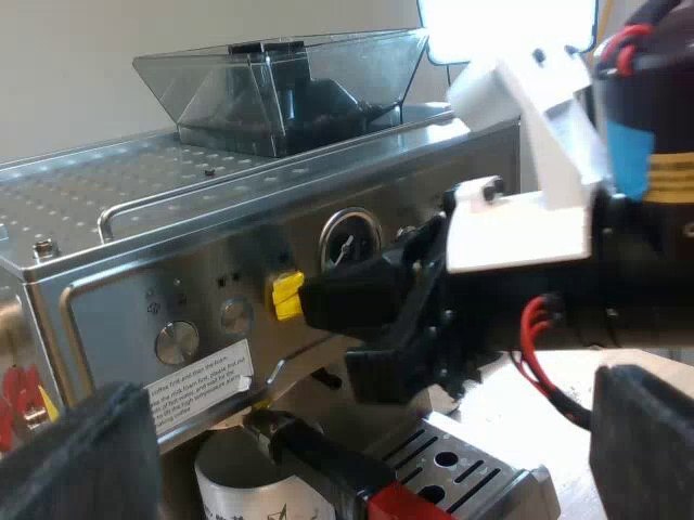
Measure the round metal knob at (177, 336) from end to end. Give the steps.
Actual size ~ 1.9 cm
Edge pixels: (177, 321), (177, 364)
Size in the image = 364 - 321 = 43 px
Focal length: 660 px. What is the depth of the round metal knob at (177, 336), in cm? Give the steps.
Distance from the camera = focal length * actual size / size in the image = 660 * 1.9 / 43 = 29.2 cm
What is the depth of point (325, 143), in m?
0.393
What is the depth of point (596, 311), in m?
0.251
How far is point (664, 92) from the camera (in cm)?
20.9
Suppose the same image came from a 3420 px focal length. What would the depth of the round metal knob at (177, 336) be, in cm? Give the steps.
Distance from the camera = focal length * actual size / size in the image = 3420 * 1.9 / 43 = 151.1 cm
